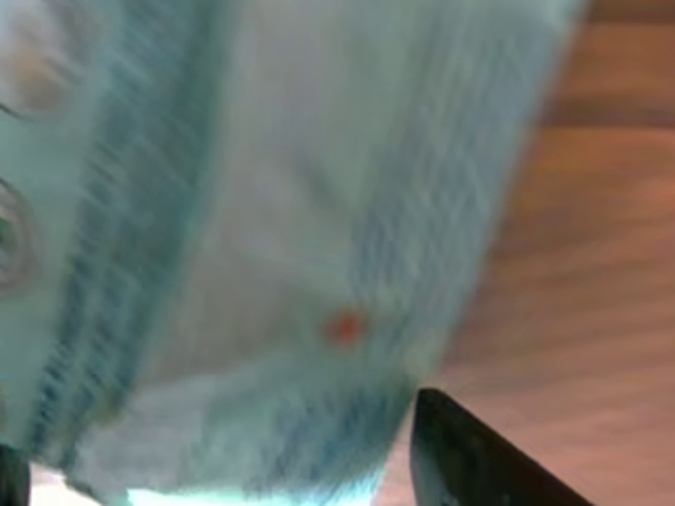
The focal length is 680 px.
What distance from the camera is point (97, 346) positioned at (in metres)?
0.086

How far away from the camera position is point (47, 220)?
81mm

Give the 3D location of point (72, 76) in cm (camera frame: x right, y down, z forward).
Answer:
(-3.2, -2.2, 7.8)

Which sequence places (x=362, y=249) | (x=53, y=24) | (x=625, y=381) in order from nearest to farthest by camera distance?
(x=53, y=24)
(x=362, y=249)
(x=625, y=381)

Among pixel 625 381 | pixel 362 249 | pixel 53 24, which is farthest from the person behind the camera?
pixel 625 381

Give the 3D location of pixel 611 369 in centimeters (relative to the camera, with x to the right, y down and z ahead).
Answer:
(4.2, 1.8, 11.9)

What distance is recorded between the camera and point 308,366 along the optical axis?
97mm

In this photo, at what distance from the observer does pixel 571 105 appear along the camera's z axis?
0.105 metres

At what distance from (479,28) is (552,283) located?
4.1 cm

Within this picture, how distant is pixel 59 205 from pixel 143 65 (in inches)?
0.81

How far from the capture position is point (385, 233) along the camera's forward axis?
98 mm

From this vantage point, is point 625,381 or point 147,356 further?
point 625,381

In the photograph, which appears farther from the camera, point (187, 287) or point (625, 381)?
point (625, 381)

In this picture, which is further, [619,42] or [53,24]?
[619,42]

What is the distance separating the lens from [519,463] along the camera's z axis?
0.077 m

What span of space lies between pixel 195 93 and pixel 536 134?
51mm

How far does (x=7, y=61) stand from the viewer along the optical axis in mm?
76

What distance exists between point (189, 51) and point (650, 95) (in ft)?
0.225

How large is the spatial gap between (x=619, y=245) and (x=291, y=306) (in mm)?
53

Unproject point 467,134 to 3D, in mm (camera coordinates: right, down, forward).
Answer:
(17, -17, 99)

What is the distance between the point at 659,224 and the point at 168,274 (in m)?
0.076

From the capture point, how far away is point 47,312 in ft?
0.276

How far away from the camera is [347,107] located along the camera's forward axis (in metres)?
0.090
